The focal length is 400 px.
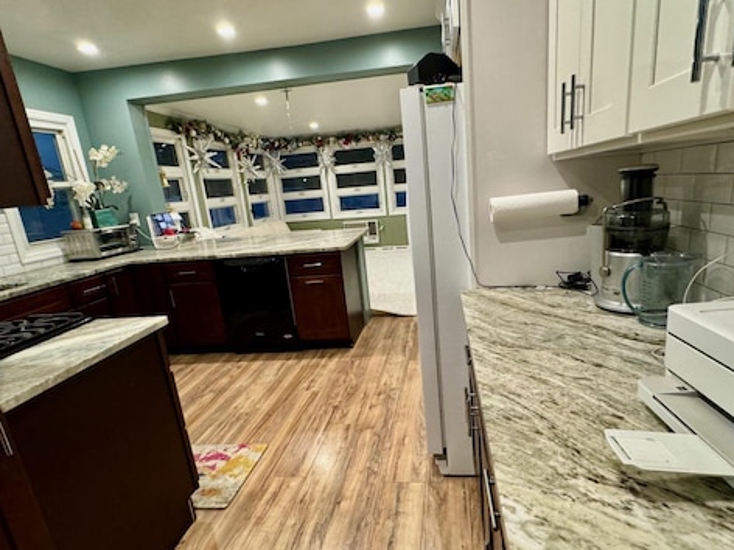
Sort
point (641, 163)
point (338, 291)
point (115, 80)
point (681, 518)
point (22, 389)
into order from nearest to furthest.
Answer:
point (681, 518)
point (22, 389)
point (641, 163)
point (338, 291)
point (115, 80)

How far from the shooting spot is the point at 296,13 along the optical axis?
3.03 metres

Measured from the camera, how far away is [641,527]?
1.58 feet

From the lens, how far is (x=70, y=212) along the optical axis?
12.9ft

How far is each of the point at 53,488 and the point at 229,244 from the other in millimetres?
2958

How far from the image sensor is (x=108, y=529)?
1.34m

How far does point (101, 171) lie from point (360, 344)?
3062 mm

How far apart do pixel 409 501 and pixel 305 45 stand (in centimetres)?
365

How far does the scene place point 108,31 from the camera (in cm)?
321

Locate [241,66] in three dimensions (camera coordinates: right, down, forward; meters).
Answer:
(-1.11, -1.89, 3.77)

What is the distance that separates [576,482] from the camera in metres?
0.57

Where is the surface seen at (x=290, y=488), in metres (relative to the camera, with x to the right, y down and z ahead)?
(-0.36, 1.02, 1.90)

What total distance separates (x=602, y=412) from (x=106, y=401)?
4.77 feet

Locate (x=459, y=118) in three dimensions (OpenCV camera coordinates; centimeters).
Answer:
(38, -62, 157)

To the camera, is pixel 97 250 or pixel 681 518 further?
pixel 97 250

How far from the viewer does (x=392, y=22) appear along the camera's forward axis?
3282 millimetres

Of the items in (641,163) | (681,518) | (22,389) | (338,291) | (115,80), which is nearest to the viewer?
(681,518)

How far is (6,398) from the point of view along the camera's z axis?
40.5 inches

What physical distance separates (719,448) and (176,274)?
3.67m

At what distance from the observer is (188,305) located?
358 cm

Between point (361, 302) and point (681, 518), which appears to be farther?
point (361, 302)

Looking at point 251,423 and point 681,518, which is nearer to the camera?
point 681,518

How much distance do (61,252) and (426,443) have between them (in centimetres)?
362
